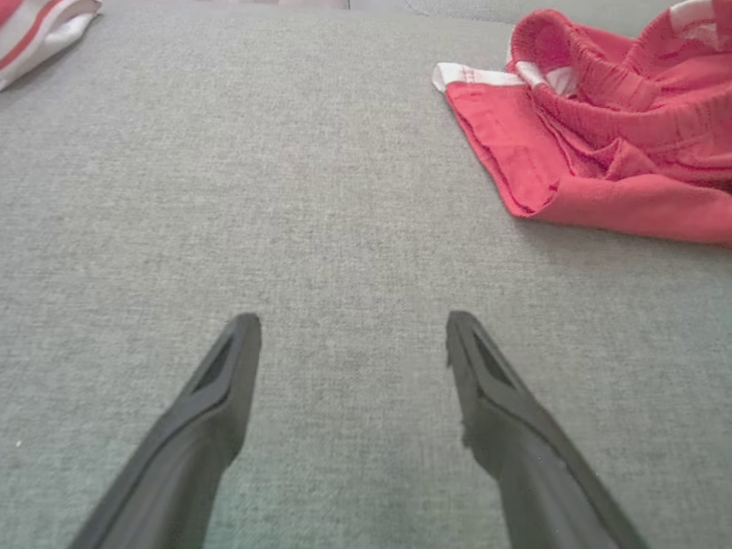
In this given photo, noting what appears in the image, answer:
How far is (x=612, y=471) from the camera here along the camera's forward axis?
12.7 centimetres

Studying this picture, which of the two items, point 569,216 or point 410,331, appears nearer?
point 410,331

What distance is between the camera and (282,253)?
0.533 feet

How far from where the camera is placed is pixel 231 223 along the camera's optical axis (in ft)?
0.558

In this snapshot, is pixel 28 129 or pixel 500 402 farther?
pixel 28 129

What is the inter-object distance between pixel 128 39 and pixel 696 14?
308mm

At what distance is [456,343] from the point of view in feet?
0.323

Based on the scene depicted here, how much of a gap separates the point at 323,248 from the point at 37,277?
0.309 ft

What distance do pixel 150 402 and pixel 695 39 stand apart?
28.7 cm

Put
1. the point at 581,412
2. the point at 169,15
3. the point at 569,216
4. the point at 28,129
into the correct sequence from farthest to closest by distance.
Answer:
1. the point at 169,15
2. the point at 28,129
3. the point at 569,216
4. the point at 581,412

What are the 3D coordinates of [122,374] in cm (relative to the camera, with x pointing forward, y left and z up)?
(13.0, 6.9, -2.9)

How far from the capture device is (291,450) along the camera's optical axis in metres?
0.122

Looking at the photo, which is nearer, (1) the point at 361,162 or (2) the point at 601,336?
(2) the point at 601,336

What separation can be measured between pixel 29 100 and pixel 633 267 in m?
0.276

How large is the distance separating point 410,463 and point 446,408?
0.019m

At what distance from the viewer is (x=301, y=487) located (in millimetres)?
117

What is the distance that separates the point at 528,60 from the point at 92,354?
23.0 centimetres

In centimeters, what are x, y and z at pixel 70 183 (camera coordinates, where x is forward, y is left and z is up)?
(17.7, 11.4, 3.6)

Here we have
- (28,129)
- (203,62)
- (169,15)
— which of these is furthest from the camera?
(169,15)

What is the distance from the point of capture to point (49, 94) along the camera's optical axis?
222mm

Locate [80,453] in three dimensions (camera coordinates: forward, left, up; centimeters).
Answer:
(11.6, 7.4, -4.7)

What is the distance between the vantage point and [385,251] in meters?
0.168

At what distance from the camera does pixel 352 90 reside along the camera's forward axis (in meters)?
0.246
